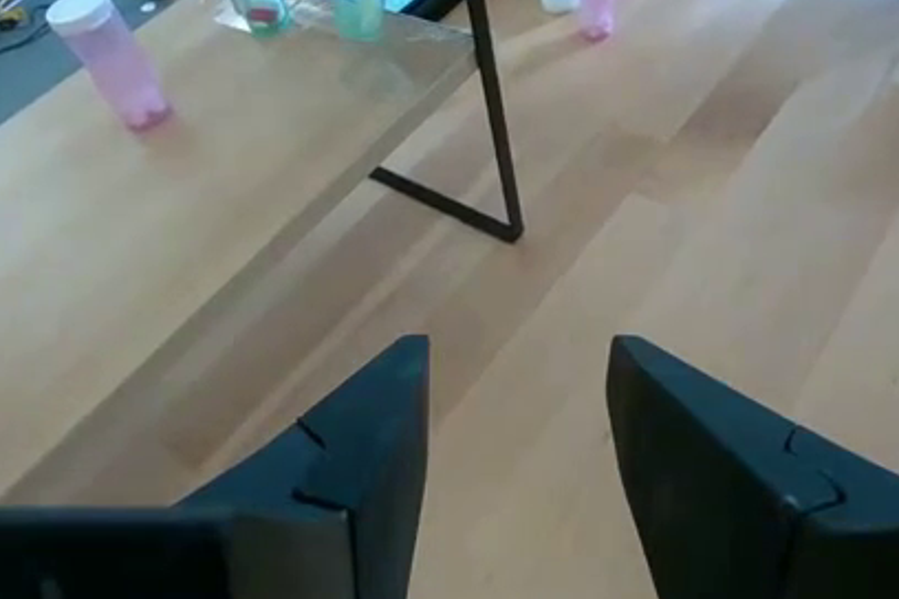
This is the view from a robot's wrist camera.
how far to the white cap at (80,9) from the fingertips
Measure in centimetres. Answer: 28.5 cm
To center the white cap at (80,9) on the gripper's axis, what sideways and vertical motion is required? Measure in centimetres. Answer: left: 17.0 cm, then up: 5.1 cm
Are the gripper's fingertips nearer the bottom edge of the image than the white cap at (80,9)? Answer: yes
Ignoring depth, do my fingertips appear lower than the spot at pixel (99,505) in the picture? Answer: no
